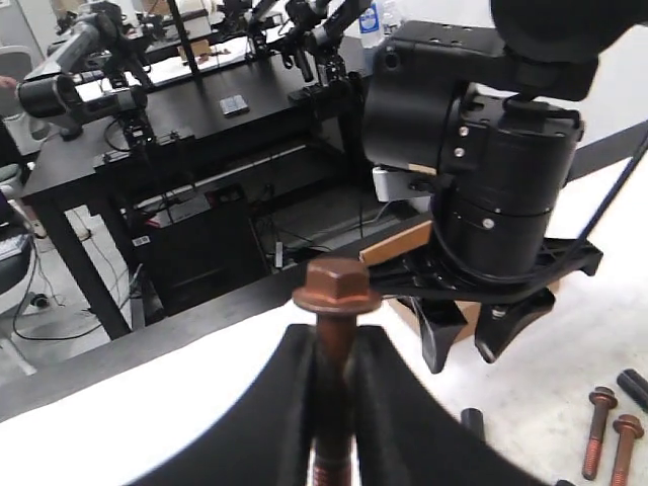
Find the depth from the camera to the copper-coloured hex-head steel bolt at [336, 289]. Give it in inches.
4.1

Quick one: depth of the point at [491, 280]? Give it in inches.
11.4

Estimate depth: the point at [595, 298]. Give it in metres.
0.498

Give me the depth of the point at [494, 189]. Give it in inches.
10.4

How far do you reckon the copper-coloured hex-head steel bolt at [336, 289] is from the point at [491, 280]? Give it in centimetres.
20.9

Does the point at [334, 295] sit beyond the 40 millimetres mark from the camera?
Yep.

